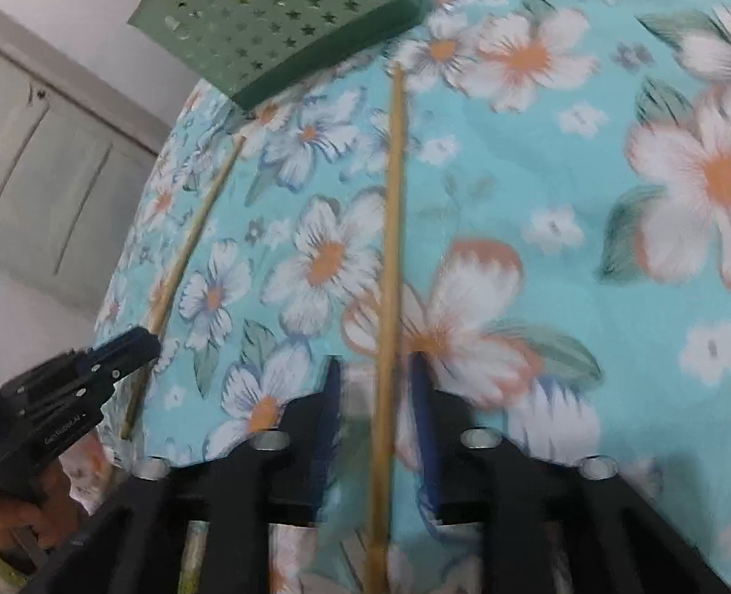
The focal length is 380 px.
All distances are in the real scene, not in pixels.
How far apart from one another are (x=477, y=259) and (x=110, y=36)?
1748 millimetres

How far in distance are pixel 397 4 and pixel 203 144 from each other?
215 millimetres

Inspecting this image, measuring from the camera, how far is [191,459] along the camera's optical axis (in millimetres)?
170

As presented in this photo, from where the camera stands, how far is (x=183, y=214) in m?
0.28

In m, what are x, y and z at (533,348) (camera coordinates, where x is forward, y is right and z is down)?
(0.096, 0.045, 0.015)

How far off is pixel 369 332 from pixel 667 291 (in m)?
0.10

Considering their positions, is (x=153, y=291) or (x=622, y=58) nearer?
(x=622, y=58)

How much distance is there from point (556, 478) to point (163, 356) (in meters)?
0.23

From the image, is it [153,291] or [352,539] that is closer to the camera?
[352,539]

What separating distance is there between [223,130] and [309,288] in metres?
0.22

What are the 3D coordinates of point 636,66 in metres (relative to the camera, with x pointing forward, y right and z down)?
(0.095, 0.100, -0.083)

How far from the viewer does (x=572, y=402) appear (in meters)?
0.09

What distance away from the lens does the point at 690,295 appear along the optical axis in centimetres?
7.2

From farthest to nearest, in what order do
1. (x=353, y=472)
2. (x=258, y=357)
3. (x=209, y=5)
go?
(x=209, y=5)
(x=258, y=357)
(x=353, y=472)

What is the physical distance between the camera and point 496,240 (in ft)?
0.37

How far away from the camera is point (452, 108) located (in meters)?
0.15

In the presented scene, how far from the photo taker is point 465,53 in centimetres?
15.2

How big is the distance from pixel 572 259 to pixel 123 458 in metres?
0.30

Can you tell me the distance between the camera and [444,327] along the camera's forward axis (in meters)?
0.12

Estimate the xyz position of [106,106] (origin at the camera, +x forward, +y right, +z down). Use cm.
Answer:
(123.4, -114.8, -80.4)

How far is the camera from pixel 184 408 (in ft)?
0.62

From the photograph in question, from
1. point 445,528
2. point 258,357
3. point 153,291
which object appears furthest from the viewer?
point 153,291

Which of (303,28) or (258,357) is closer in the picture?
(258,357)
